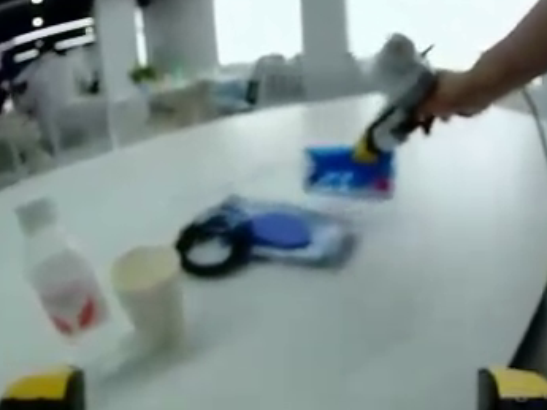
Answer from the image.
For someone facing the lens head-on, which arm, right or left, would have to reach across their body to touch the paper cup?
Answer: Left.
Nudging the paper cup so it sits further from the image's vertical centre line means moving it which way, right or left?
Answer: Left.
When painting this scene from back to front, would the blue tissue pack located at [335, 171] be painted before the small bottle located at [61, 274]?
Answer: Yes.
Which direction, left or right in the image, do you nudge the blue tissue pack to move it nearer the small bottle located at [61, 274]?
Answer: Left.
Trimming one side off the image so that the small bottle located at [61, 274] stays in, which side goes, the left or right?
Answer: Right.
